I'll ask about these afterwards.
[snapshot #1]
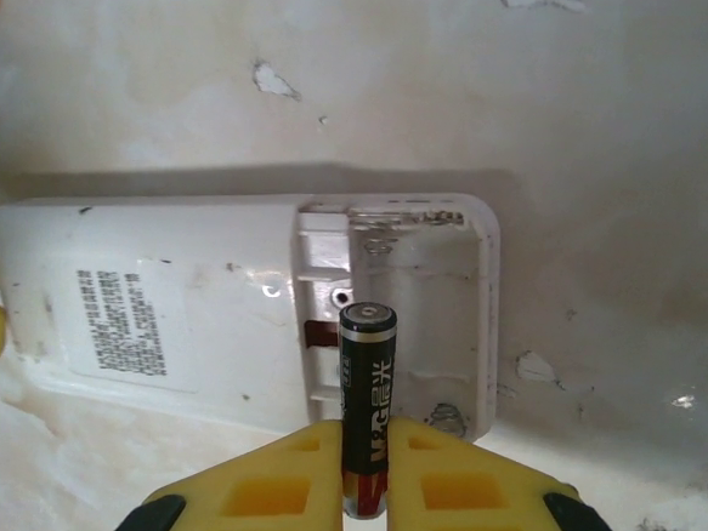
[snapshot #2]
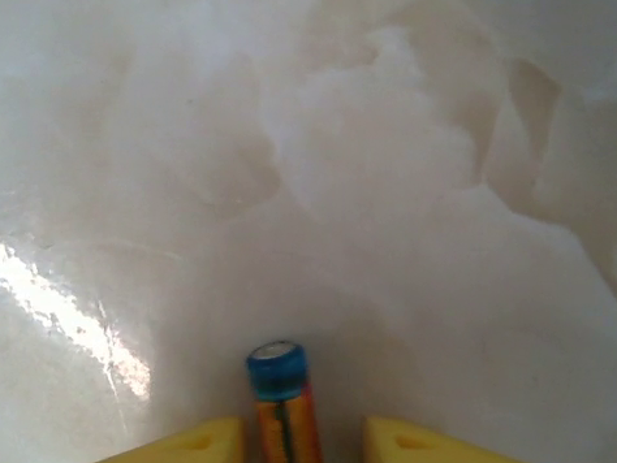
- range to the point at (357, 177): 9 centimeters
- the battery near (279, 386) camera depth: 8 centimeters
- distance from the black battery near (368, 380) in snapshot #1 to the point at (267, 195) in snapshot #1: 5 centimeters
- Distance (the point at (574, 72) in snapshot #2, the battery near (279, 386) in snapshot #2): 7 centimeters
